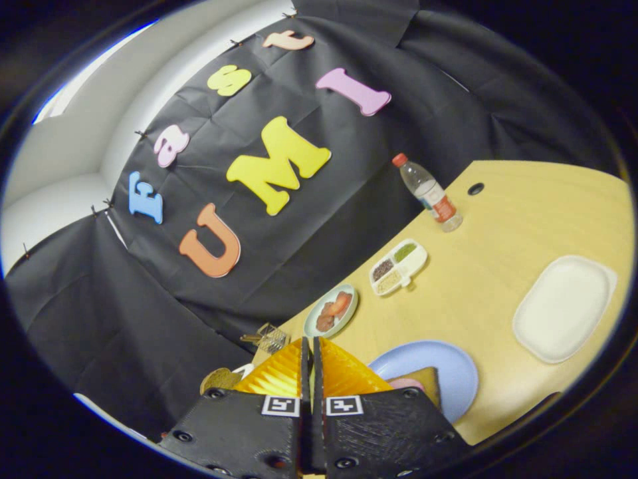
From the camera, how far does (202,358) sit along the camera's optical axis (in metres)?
0.742

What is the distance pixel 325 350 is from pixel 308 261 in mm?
757

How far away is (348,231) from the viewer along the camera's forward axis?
0.826 m

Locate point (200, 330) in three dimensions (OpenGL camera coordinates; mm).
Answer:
(-591, -514, -850)

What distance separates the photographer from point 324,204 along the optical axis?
2.652ft

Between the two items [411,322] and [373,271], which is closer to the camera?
[411,322]

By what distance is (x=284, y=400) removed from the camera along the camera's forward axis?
6.2cm

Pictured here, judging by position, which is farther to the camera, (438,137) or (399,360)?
(438,137)

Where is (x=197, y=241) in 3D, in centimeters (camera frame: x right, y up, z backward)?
(-56.7, -0.7, -88.2)

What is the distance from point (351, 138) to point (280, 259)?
2.053ft

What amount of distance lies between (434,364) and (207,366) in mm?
988

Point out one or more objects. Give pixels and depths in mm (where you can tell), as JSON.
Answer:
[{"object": "white oblong tray", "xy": [563, 306]}, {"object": "wooden table", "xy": [500, 226], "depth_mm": 315}, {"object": "small wire rack", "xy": [268, 338]}, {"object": "water bottle", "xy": [430, 197]}, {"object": "pink slice", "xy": [407, 384]}, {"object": "blue plate", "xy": [453, 372], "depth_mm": 168}]

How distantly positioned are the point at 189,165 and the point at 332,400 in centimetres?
105.9

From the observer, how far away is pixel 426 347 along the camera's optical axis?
0.243 m

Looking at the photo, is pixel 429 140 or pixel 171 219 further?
pixel 171 219

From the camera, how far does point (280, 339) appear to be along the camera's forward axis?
2.036 feet

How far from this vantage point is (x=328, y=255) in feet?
2.808

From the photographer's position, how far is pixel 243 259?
34.97 inches
